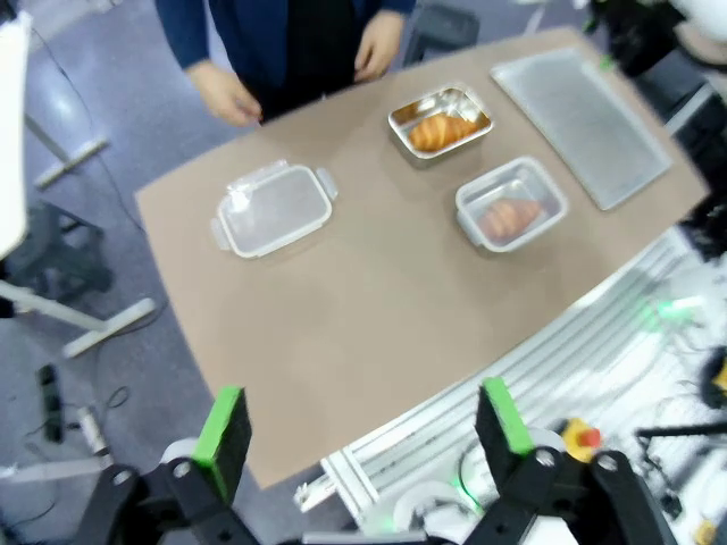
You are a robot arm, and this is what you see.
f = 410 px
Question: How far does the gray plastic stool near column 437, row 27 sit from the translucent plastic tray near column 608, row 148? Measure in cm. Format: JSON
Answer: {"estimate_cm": 107.5}

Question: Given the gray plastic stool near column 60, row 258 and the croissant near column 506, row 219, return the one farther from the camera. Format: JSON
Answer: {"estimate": "gray plastic stool"}

